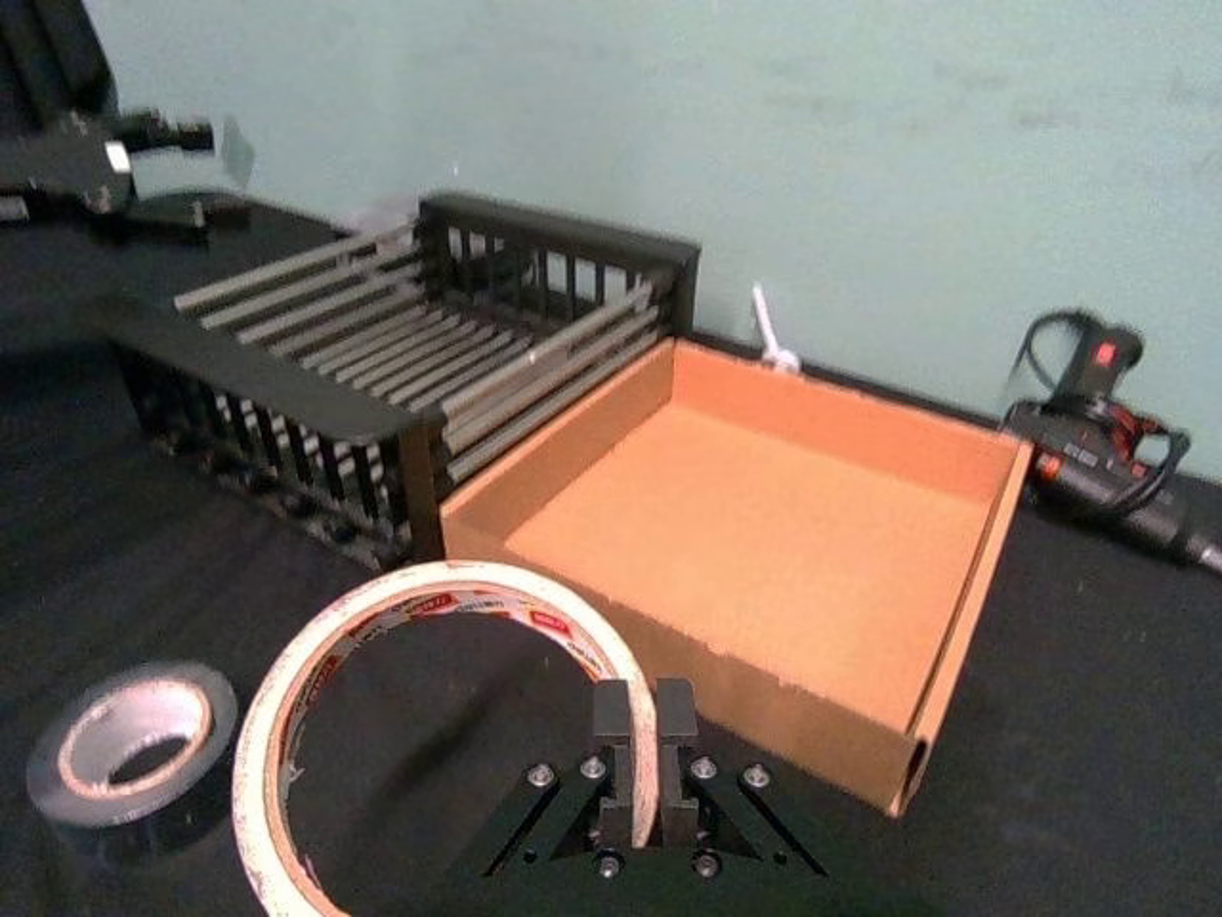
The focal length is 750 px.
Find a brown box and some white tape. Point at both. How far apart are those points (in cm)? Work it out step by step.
Brown box: at (787, 539), depth ~ 36.0 cm
White tape: at (447, 587), depth ~ 19.2 cm
Offset across the image ~ 12.5 cm
Depth offset = 36.0 - 19.2 = 16.8 cm
Straight-line distance = sqrt(offset across the image**2 + depth offset**2) = sqrt(12.5**2 + 16.8**2) = 20.9 cm
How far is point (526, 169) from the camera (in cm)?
59.6
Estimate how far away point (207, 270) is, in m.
0.66
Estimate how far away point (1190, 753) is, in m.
0.27
